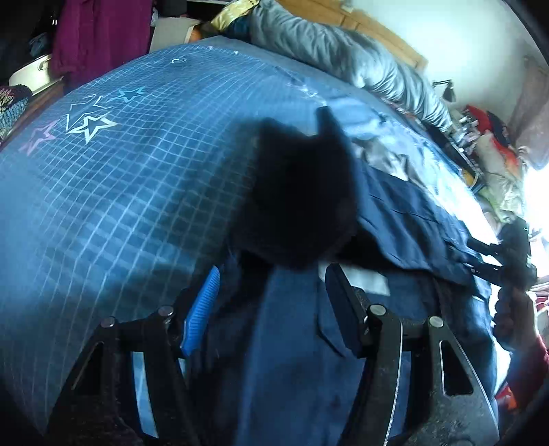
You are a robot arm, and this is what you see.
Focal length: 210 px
I'm trying to tell which is farther from the camera, the navy garment near 412,212 or the blue grid-patterned bed sheet near 120,178.
Answer: the navy garment
Which of the surface at 263,381 and the rumpled grey duvet near 343,58 is the camera farther from?
Answer: the rumpled grey duvet near 343,58
I need to know which of the surface at 137,147 and the surface at 177,71 is farther from the camera.
Answer: the surface at 177,71
Between the surface at 120,154 and the surface at 221,115, what's closest to the camera?
Answer: the surface at 120,154
For the surface at 186,368 and the surface at 384,86, which is farther from the camera?
Answer: the surface at 384,86
Kindly provide the distance between the blue grid-patterned bed sheet near 120,178 and the rumpled grey duvet near 343,58.
Answer: 97.3 centimeters
So how far is the surface at 177,71 from the navy garment near 412,212?
Answer: 52.2 centimeters
